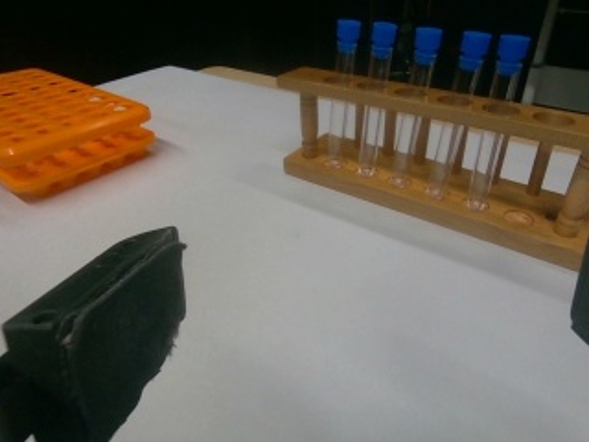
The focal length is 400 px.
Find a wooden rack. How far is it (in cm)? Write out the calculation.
Position in the image: (538, 221)
Endpoints: (440, 223), (462, 96)
Size in pixels = √((462 - 440)² + (223 - 96)²) = 129 px
True size ≈ 8.8 cm
Depth = focal length · true size / size in pixels = 400 · 8.8 / 129 = 27.3 cm
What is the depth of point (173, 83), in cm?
58.4
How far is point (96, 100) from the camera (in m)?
0.390
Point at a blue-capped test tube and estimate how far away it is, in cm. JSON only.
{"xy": [427, 34], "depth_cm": 24.6}
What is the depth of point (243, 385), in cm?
18.9
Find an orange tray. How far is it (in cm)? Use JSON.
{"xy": [26, 113], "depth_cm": 35.5}
